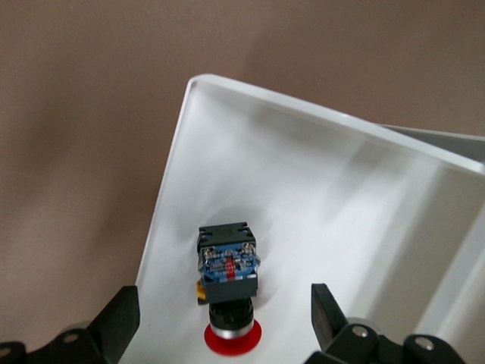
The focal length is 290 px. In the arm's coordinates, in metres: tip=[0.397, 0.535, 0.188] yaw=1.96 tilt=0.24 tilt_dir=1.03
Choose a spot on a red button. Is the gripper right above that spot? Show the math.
Red button: at (230, 277)
Spot straight below the gripper: (222, 271)
Offset right in the picture ≈ 0.005 m
Offset up in the picture ≈ -0.003 m
Picture right, in the arm's axes = (cos(yaw), sin(yaw)) = (cos(1.96), sin(1.96)) = (-0.379, 0.925)
Picture up, in the arm's axes = (-sin(yaw), cos(yaw)) = (-0.925, -0.379)
Move = offset right × picture right + offset up × picture up = 0.005 × (-0.379, 0.925) + (-0.003) × (-0.925, -0.379) = (0.001, 0.006) m
New position = tip + move = (0.397, 0.535) + (0.001, 0.006) = (0.398, 0.541) m
Distance to move = √(0.001² + 0.006²) = 0.006 m
Lined up (within 0.02 m)? 0.006 < 0.02, so yes
